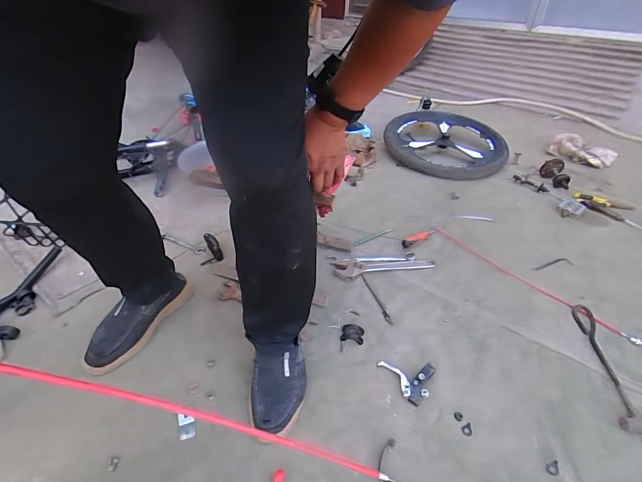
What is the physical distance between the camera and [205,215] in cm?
110.0

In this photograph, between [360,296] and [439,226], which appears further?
[439,226]

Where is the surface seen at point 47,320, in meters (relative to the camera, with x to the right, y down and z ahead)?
(-0.615, 0.179, 0.761)

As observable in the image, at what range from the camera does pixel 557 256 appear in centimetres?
100.5

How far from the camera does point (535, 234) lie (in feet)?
3.53

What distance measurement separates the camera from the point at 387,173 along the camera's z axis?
1.42m

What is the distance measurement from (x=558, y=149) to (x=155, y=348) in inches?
72.49

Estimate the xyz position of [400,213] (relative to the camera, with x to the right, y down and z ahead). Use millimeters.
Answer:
(273, -94, 1158)

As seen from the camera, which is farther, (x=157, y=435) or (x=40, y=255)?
(x=40, y=255)

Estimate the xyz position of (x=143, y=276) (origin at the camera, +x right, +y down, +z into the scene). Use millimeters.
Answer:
(-352, 71, 669)

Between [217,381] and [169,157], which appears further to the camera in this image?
[169,157]

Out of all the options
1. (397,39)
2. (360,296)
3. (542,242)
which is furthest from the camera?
(542,242)

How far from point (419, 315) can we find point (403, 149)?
2.796 feet

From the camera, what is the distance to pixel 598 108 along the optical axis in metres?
2.00

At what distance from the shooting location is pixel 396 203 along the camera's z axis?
122.3 centimetres

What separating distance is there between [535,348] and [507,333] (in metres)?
0.07

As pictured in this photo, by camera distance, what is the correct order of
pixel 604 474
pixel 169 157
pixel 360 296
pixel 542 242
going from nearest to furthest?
1. pixel 604 474
2. pixel 360 296
3. pixel 542 242
4. pixel 169 157

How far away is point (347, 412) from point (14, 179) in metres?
0.61

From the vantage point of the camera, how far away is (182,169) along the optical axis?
3.843 feet

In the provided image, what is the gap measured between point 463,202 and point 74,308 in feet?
3.92

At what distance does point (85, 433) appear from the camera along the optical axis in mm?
574

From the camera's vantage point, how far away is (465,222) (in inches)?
44.28

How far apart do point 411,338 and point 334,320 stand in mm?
177
